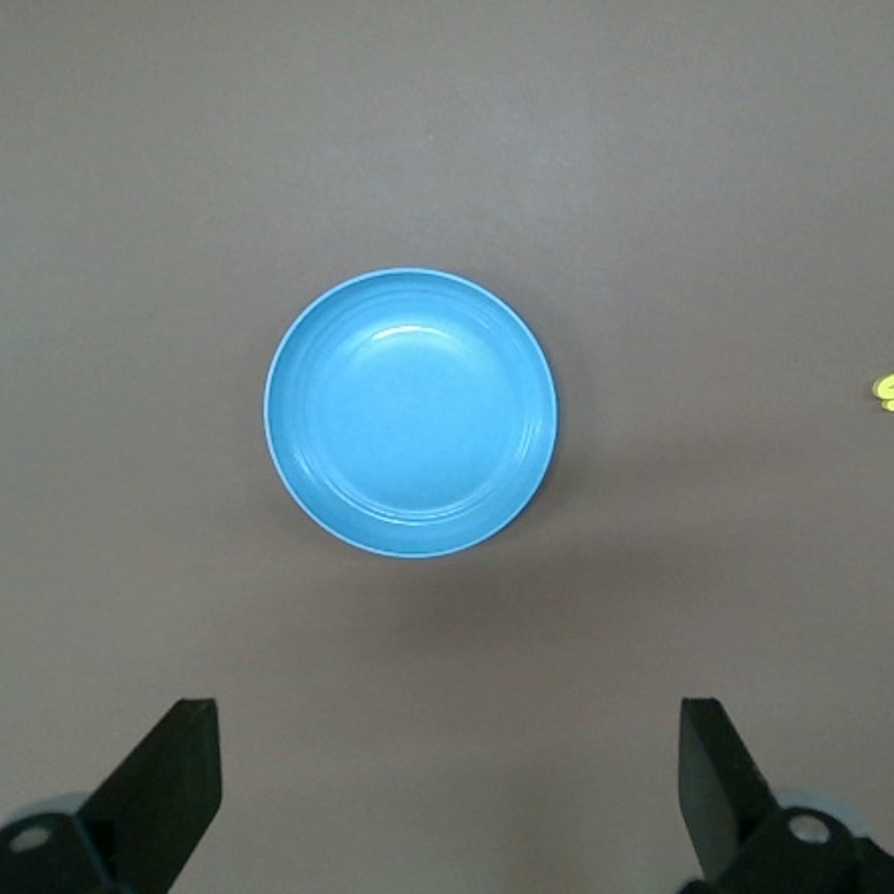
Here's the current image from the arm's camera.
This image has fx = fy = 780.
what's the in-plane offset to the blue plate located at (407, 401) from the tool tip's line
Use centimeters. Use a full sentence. In the plane at right angles to the fingers, the tool must move to align with the blue plate by 5.6 cm to the left and 4.1 cm up.
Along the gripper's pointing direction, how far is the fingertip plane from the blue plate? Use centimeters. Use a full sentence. Moving straight along its axis, the tool tip reaches the level of the blue plate after 38.4 cm.
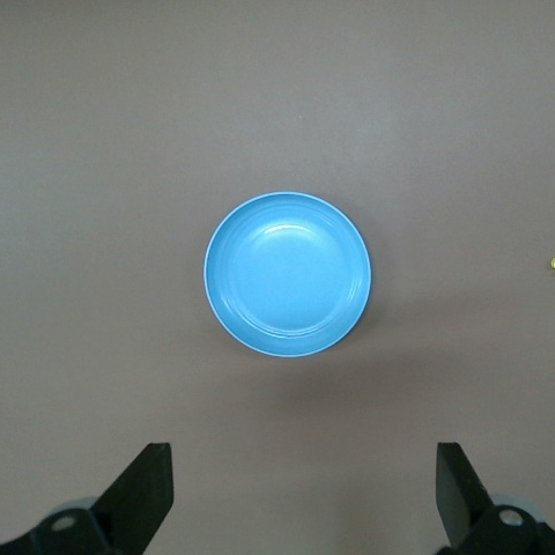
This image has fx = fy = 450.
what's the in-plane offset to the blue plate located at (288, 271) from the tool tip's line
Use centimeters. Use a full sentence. In the plane at right angles to the fingers, the tool must move to align with the blue plate by 4.6 cm to the left and 4.2 cm up.
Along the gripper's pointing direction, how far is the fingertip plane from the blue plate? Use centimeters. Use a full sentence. Moving straight along its axis, the tool tip reaches the level of the blue plate after 38.9 cm.
